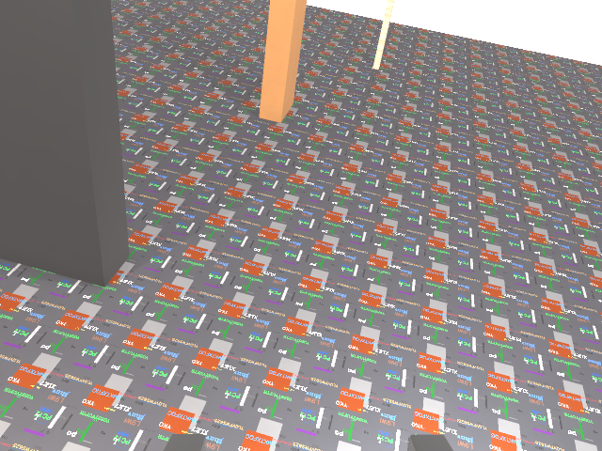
Query: How much distance separates the camera from point 201,419 in cm?
Result: The scene depth at point 201,419 is 132 centimeters.
Query: How much distance separates the camera from point 114,99 in cm?
Result: The scene depth at point 114,99 is 140 centimeters.
Query: How much distance separates the camera from point 146,179 in cm?
Result: The scene depth at point 146,179 is 210 centimeters.
Query: How much distance separates the camera from point 404,357 in cm?
Result: The scene depth at point 404,357 is 156 centimeters.
